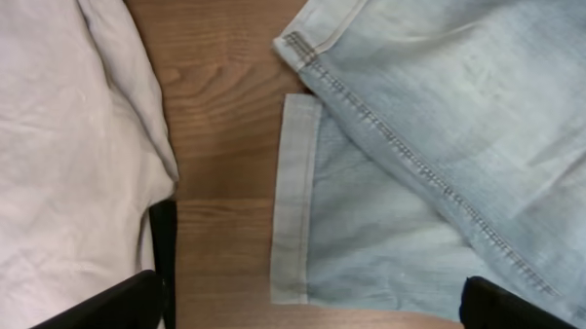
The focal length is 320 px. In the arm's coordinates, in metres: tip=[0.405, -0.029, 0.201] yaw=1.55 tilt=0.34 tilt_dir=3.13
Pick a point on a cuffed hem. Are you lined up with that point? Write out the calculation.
Cuffed hem: pixel (292, 195)
Where the gripper would land: (312, 187)
Error right in the picture ≈ -0.019 m
Error up in the picture ≈ -0.008 m
Picture right, in the arm's axes = (cos(yaw), sin(yaw)) = (cos(1.55), sin(1.55)) = (0.021, 1.000)
Picture up, in the arm's axes = (-sin(yaw), cos(yaw)) = (-1.000, 0.021)
Move = error right · picture right + error up · picture up = -0.019 · (0.021, 1.000) + (-0.008) · (-1.000, 0.021) = (0.008, -0.019) m
Target = tip + move = (0.405, -0.029) + (0.008, -0.019) = (0.413, -0.048) m
Distance to move = √(0.008² + (-0.019)²) = 0.021 m
Lined up (within 0.02 m)? 0.021 ≥ 0.02, so no
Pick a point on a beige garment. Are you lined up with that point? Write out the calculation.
Beige garment: pixel (67, 127)
Where the gripper would land: (312, 187)
Error right in the picture ≈ -0.203 m
Error up in the picture ≈ 0.053 m
Picture right, in the arm's axes = (cos(yaw), sin(yaw)) = (cos(1.55), sin(1.55)) = (0.021, 1.000)
Picture up, in the arm's axes = (-sin(yaw), cos(yaw)) = (-1.000, 0.021)
Move = error right · picture right + error up · picture up = -0.203 · (0.021, 1.000) + 0.053 · (-1.000, 0.021) = (-0.057, -0.202) m
Target = tip + move = (0.405, -0.029) + (-0.057, -0.202) = (0.348, -0.231) m
Distance to move = √((-0.057)² + (-0.202)²) = 0.210 m
Lined up (within 0.02 m)? 0.210 ≥ 0.02, so no
